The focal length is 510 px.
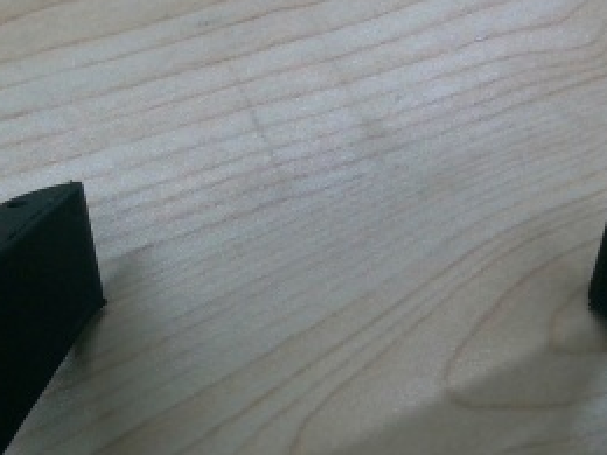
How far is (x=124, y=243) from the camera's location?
0.117m

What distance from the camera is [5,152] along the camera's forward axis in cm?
12.3

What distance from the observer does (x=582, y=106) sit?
13.0cm

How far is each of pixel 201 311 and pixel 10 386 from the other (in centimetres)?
4.8

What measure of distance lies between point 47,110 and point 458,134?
0.338ft

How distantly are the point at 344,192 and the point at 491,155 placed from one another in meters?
0.038

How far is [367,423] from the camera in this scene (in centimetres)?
10.6

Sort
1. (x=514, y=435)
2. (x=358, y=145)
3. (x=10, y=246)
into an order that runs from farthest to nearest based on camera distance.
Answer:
(x=358, y=145)
(x=514, y=435)
(x=10, y=246)

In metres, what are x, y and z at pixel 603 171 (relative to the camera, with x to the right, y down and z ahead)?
(0.075, -0.014, 0.124)

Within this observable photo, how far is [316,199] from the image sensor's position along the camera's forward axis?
0.121 meters

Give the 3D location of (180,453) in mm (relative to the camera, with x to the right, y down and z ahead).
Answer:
(-25, 46, 104)

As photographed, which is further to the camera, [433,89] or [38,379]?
[433,89]

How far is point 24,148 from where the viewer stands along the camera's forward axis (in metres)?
0.123

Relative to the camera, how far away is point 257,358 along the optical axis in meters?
0.110

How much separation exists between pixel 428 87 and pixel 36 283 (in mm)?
102

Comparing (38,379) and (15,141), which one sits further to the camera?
(15,141)

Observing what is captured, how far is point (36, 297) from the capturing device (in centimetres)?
7.3

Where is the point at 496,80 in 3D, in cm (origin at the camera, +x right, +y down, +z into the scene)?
(5.1, -3.9, 13.2)

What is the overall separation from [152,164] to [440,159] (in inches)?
2.77

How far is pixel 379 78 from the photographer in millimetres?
132

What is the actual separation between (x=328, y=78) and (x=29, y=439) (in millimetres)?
107

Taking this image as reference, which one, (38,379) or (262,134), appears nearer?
(38,379)

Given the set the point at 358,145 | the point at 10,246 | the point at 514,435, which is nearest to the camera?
the point at 10,246
